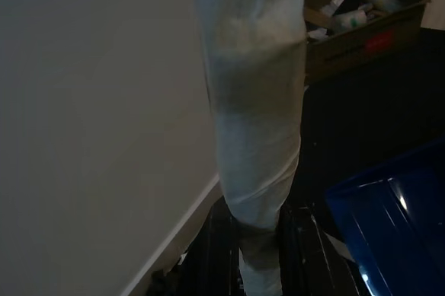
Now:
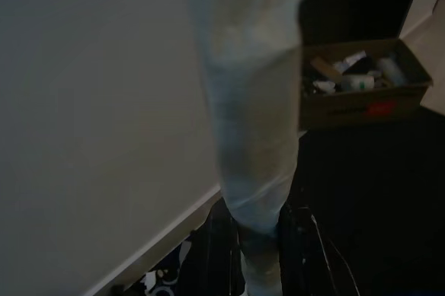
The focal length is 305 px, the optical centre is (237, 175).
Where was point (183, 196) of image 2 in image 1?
[198, 175]
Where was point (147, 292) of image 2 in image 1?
hidden
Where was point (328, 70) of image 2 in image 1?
[316, 17]
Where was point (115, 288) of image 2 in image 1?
[155, 274]
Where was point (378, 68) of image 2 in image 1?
[367, 0]
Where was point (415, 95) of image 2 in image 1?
[413, 17]
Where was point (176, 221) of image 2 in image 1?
[197, 201]
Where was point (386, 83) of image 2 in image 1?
[379, 13]
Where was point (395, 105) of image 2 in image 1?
[393, 34]
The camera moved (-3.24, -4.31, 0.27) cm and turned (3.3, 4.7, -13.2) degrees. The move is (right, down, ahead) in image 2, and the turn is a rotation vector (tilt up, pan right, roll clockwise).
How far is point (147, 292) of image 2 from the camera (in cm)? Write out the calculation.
Match in image 1: hidden, so can't triangulate
Estimated depth ~ 82.3 cm
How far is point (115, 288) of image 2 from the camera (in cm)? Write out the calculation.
Match in image 1: (155, 274)
Lens distortion: small
Corrected for the turn = (155, 274) rotated by (-3.3, -4.7, 13.2) degrees = (102, 271)
Parallax in y = 271 - 288 = -17 px
Pixels from centre = 271 - 175 = 96 px
Depth = (focal length * move down - pixels from centre * move ahead) / parallax = (305 * (-4.31) - 96 * 0.27) / (-17) = (-1314.55 - 25.92) / (-17) = -1340.47 / (-17) = 78.9 cm
